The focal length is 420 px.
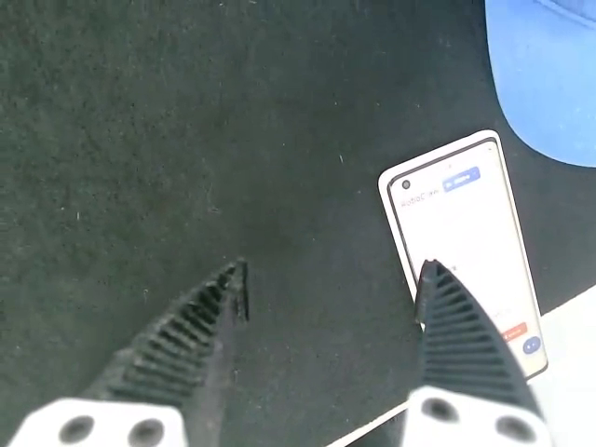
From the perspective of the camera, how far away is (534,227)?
0.833 ft

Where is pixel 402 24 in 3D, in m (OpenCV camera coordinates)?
(0.056, -0.098, 0.216)

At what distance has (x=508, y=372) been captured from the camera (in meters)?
0.085

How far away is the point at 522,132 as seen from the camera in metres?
0.240

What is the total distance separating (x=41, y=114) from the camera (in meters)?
0.187

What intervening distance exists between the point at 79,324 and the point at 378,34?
0.674 ft

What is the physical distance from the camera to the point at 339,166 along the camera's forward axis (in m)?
0.220

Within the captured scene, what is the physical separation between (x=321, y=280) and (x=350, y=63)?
0.114 metres

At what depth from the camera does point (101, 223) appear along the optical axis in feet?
0.655

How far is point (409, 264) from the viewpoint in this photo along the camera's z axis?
236 mm

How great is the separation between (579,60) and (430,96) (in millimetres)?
88

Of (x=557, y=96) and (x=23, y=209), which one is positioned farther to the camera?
(x=557, y=96)

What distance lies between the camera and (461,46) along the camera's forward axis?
0.735 feet

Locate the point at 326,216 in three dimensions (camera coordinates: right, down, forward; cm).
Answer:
(1.8, -0.1, 22.3)

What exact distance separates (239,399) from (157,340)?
0.494ft

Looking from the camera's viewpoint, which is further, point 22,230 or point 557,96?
point 557,96

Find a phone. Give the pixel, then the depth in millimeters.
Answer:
[461,242], 240 millimeters
